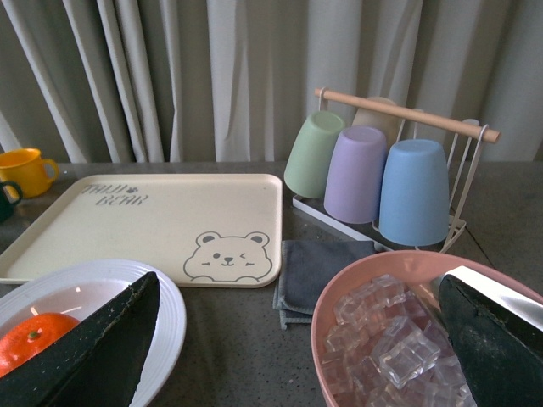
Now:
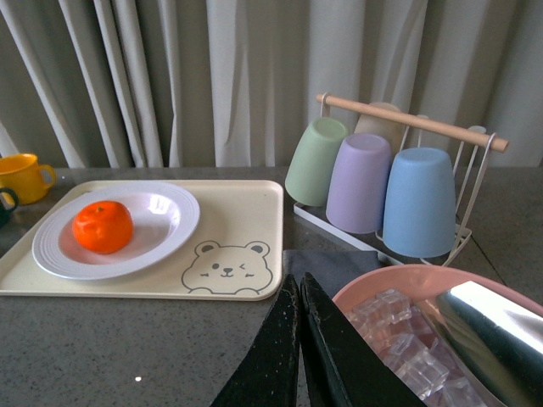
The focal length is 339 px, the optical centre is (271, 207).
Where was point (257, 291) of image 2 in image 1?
[257, 279]
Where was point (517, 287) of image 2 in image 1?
[510, 275]
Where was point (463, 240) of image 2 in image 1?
[458, 231]
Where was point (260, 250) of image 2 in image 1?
[259, 240]
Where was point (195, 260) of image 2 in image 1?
[196, 250]
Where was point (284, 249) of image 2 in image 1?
[283, 240]
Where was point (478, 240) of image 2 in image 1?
[473, 231]
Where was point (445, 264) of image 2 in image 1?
[440, 252]
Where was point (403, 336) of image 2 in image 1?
[397, 319]
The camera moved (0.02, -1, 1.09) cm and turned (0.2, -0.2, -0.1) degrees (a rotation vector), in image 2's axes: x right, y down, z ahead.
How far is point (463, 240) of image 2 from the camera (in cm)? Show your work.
Match in image 1: (458, 231)
Lens distortion: small
Corrected for the turn = (458, 231) rotated by (-0.2, 0.2, 0.1) degrees = (460, 233)
Disparity in y = 233 - 240 = -7 px, too small to triangulate
Depth by eye ~ 46.8 cm
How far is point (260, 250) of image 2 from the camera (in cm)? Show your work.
Match in image 1: (259, 240)
Lens distortion: small
Corrected for the turn = (259, 240) rotated by (-0.2, 0.2, 0.1) degrees = (260, 241)
Disparity in y = 241 - 250 = -9 px, too small to triangulate
Depth by eye ~ 46.5 cm
